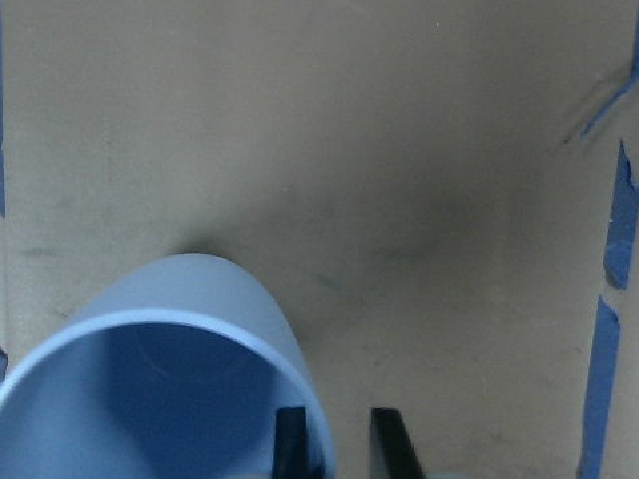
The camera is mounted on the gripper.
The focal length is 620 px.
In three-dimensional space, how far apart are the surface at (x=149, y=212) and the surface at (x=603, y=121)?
169 mm.
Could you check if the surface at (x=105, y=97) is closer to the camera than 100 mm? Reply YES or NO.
NO.
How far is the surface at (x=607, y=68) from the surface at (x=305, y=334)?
147 mm.
